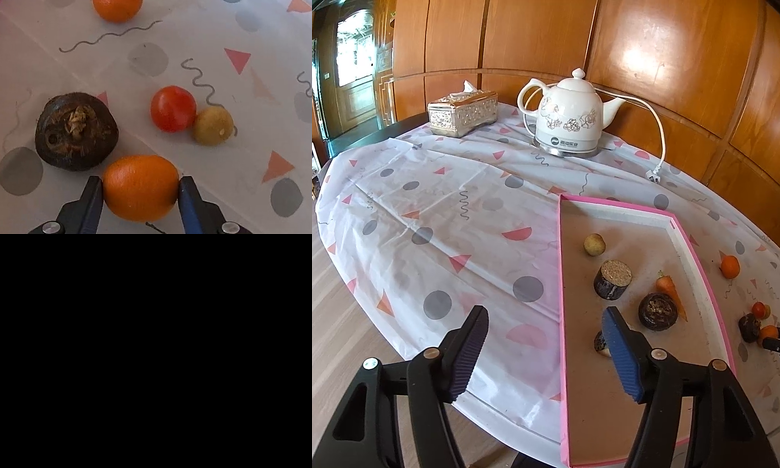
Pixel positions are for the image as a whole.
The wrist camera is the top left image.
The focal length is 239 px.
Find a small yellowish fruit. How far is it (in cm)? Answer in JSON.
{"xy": [213, 126], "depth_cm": 14.1}
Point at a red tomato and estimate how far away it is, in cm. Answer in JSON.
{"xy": [173, 108], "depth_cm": 14.2}
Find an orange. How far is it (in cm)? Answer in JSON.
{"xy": [141, 197], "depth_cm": 10.7}
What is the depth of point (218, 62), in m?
0.18
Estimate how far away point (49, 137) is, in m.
0.12
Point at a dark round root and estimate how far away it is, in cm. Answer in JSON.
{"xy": [76, 137], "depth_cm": 12.3}
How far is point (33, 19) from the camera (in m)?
0.18
